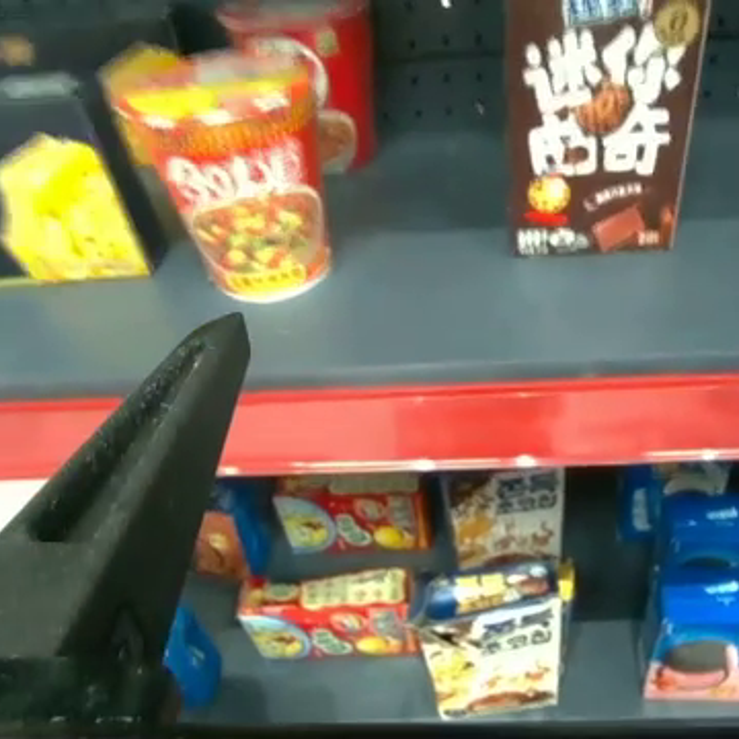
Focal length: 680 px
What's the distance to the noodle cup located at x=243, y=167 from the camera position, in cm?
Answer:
Approximately 30.5 cm.
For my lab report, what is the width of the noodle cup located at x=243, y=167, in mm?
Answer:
Approximately 75 mm.
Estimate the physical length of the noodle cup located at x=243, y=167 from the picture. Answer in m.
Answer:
Approximately 0.126 m.
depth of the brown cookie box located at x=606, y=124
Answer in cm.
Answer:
Approximately 32.7 cm.
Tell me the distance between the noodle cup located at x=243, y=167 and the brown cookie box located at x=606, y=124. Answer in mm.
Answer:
Approximately 173 mm.
